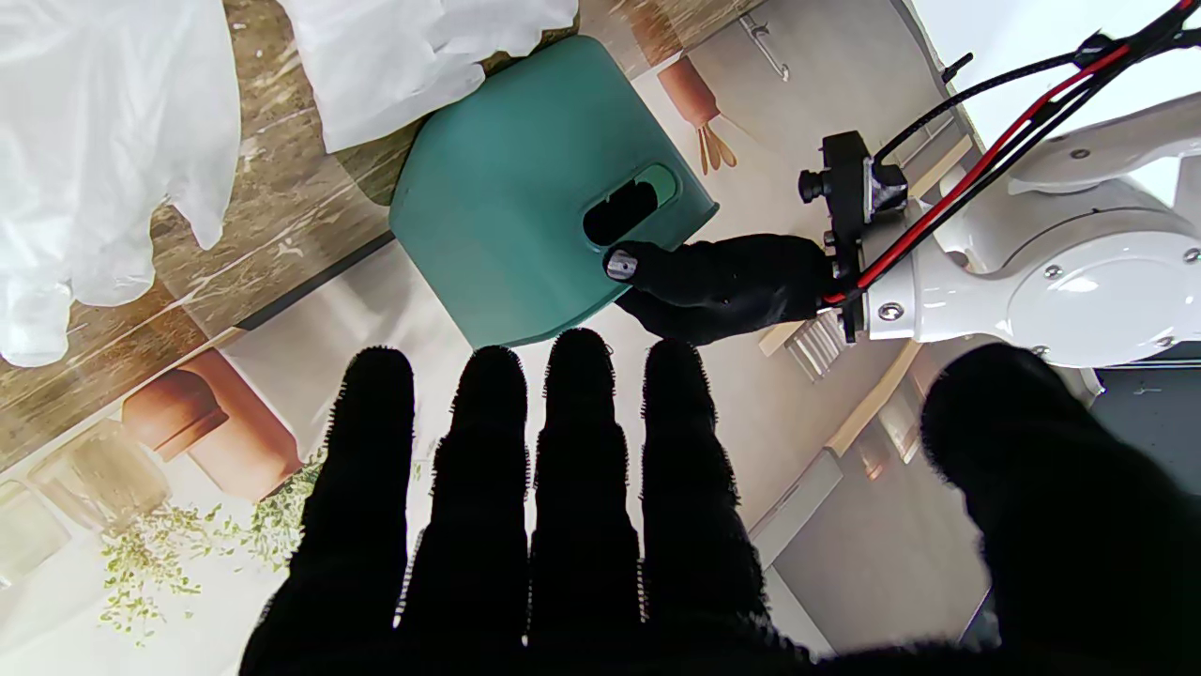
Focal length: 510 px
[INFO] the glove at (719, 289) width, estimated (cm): 5.7
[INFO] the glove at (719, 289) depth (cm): 27.4
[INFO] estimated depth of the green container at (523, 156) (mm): 294
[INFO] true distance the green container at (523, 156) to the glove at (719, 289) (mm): 134
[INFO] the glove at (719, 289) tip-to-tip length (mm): 122
